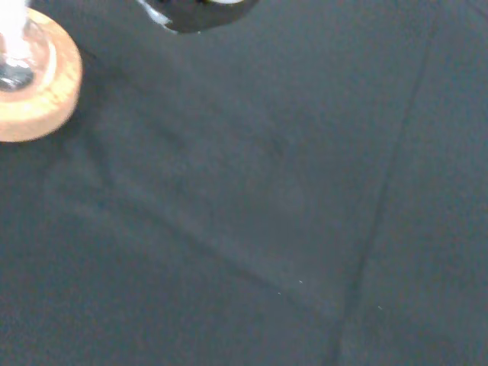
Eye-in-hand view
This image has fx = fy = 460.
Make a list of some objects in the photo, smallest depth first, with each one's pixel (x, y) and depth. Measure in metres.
clear glass: [25, 59]; 0.263 m
round wooden coaster: [33, 112]; 0.268 m

